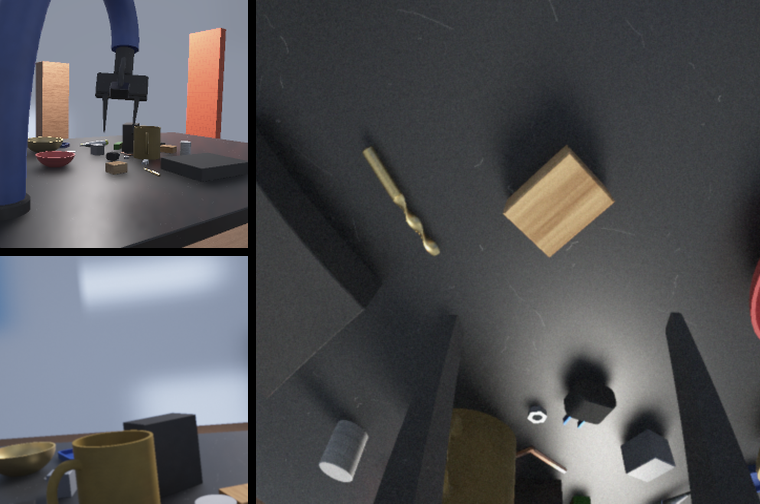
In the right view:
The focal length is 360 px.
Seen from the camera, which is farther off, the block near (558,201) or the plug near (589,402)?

The plug

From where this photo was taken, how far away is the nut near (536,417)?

26 cm

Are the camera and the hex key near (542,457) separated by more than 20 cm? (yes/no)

Yes

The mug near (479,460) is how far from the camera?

23 cm

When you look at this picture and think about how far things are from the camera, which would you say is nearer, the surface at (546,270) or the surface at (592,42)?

The surface at (592,42)

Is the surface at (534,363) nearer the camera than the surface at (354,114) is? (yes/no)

No

